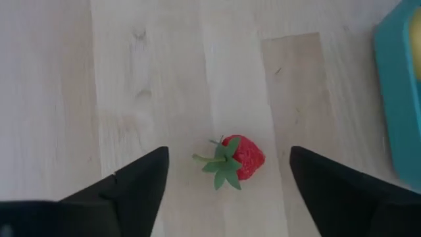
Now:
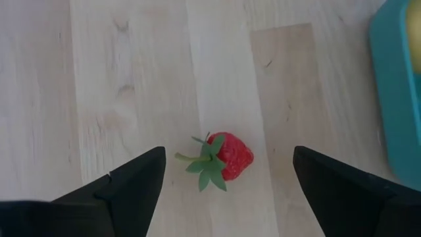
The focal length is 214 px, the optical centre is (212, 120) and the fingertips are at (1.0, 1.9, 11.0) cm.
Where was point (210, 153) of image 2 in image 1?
[225, 154]
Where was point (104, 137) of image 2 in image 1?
[123, 138]
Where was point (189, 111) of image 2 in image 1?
[203, 115]
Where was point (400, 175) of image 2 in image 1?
[404, 180]
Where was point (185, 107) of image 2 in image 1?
[199, 111]
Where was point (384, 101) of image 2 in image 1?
[388, 108]
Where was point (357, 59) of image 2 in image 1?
[362, 67]
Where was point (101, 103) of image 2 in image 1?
[120, 106]
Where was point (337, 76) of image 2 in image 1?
[344, 84]
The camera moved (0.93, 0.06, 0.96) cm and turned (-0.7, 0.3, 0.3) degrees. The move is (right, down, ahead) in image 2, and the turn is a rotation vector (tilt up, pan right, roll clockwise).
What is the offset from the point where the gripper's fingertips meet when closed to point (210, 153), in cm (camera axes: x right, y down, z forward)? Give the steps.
In image 1: (225, 154)
Lens distortion: small
With the camera's turn undone = (225, 154) rotated by (0.7, -0.3, -0.3) degrees = (224, 151)
Shift in x = 224 - 210 = 14 px
Pixels from centre = 224 - 212 = 12 px
Depth = (focal length · move right - pixels from centre · move ahead) / shift = (214 · 0.93 - 12 · 0.96) / 14 = (199.02 - 11.52) / 14 = 187.5 / 14 = 13.4 cm
Right of the camera = (x - centre x) · depth / focal length = (210 - 212) · 13.4 / 214 = -0.1 cm
Down from the camera = (y - centre y) · depth / focal length = (153 - 120) · 13.4 / 214 = 2.1 cm
From the fingertips = (right, down, depth) - fingertips = (-0.1, 2.1, 13.4) - (1.0, 1.9, 11.0) = (-1.1, 0.2, 2.4) cm
Between the fingers? no
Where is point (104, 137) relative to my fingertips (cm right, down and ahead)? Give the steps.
In image 1: (123, 138)
Lens distortion: small
With the camera's turn undone = (123, 138) rotated by (0.7, -0.3, -0.3) degrees = (122, 136)
Shift in x = 122 - 104 = 18 px
Pixels from centre = 122 - 212 = -90 px
Depth = (focal length · move right - pixels from centre · move ahead) / shift = (214 · 0.93 - (-90) · 0.96) / 18 = (199.02 - (-86.4)) / 18 = 285.42 / 18 = 15.9 cm
Right of the camera = (x - centre x) · depth / focal length = (104 - 212) · 15.9 / 214 = -8.0 cm
Down from the camera = (y - centre y) · depth / focal length = (137 - 120) · 15.9 / 214 = 1.3 cm
From the fingertips = (right, down, depth) - fingertips = (-8.0, 1.3, 15.9) - (1.0, 1.9, 11.0) = (-9.0, -0.6, 4.9) cm
Between the fingers? no
